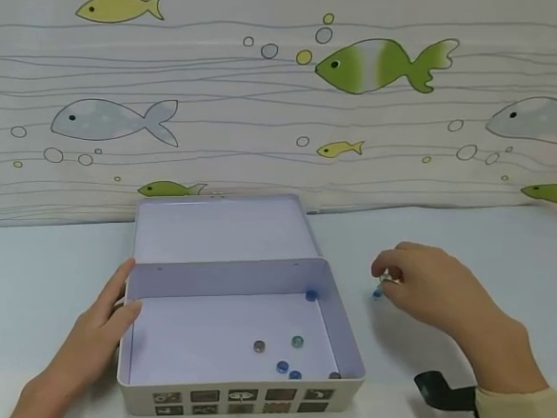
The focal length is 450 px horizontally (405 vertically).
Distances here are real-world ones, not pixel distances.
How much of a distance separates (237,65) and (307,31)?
0.09 meters

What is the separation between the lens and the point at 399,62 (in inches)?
24.43

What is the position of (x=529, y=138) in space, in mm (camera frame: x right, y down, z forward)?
(345, -105, 750)

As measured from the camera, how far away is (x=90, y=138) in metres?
0.58

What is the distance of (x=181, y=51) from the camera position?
541 mm

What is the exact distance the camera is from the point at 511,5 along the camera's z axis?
2.001ft

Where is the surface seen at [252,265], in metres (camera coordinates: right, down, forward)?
(-0.033, 0.082, 0.584)

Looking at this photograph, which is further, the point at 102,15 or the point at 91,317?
the point at 102,15

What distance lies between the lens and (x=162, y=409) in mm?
428

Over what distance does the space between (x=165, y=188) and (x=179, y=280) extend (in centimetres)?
18.3

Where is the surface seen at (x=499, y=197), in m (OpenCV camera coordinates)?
(0.335, -0.014, 0.801)

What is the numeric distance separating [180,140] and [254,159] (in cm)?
11.1

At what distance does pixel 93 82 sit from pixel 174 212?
21.4cm

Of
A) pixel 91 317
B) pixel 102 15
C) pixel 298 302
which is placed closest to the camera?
pixel 91 317

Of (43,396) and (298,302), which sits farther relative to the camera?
(298,302)

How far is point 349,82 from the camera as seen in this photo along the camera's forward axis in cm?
61.1

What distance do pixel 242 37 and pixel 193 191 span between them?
24.6 cm

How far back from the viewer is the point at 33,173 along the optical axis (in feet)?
1.94

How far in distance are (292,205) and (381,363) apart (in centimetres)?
27.0

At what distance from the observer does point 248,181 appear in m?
0.68

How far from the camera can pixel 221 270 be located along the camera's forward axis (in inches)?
22.46

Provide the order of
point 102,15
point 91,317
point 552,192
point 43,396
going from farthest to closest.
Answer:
point 552,192 → point 102,15 → point 91,317 → point 43,396

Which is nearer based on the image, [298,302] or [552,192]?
[298,302]
